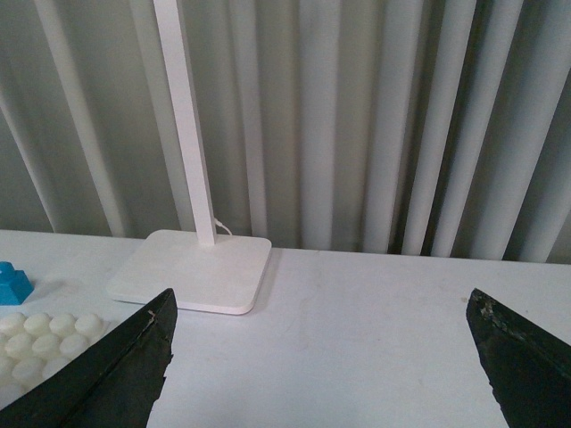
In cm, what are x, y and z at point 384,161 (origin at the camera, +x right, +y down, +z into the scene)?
(14.4, -8.3, 52.1)

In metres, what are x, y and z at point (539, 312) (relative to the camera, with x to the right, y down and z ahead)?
(0.328, 0.122, 0.456)

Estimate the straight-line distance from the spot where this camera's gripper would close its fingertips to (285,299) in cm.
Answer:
38.9

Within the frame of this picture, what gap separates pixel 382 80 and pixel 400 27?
66 millimetres

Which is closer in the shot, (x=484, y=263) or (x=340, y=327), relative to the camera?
(x=340, y=327)

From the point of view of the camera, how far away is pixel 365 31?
46.4cm

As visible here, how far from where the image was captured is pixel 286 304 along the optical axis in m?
0.471

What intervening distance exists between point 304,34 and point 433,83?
0.180 meters

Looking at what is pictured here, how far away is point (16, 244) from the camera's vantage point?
606 mm

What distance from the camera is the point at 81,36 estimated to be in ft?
1.661

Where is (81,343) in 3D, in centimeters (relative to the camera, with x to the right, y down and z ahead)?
(-22.8, 14.0, 39.2)

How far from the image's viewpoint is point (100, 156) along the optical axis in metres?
0.591

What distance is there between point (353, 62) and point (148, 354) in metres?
0.487

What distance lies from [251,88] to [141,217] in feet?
1.115

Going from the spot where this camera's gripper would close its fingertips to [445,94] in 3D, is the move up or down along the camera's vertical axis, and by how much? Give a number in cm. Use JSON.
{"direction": "up", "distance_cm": 17.9}

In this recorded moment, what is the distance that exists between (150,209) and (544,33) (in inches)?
25.25

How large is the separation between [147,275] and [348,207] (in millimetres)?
331

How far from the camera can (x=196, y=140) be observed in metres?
0.467

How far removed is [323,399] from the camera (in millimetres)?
355

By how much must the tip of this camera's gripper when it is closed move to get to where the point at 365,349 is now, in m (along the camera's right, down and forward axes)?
(0.083, 0.128, 0.306)

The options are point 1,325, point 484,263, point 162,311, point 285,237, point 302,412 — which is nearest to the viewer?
point 162,311

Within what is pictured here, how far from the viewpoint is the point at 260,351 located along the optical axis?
40.6 cm

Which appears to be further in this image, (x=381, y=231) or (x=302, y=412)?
(x=381, y=231)

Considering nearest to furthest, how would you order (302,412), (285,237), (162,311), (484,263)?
(162,311) → (302,412) → (484,263) → (285,237)

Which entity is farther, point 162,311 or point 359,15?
point 359,15

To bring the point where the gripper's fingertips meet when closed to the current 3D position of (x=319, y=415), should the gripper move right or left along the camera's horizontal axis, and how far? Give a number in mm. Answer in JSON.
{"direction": "right", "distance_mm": 25}

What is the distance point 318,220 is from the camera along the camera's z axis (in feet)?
1.954
